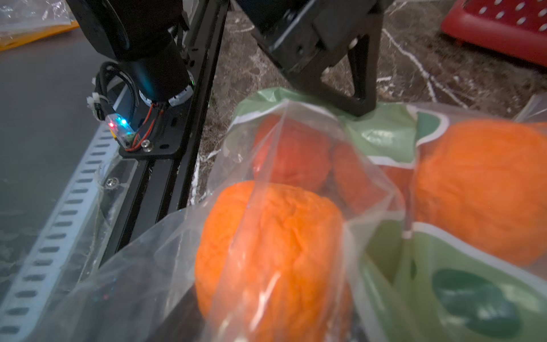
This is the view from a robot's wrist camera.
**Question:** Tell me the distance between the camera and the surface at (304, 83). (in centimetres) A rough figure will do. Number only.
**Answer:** 12

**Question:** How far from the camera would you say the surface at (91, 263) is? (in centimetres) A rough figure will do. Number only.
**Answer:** 17

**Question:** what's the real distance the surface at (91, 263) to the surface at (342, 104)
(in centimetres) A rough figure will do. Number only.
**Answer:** 24

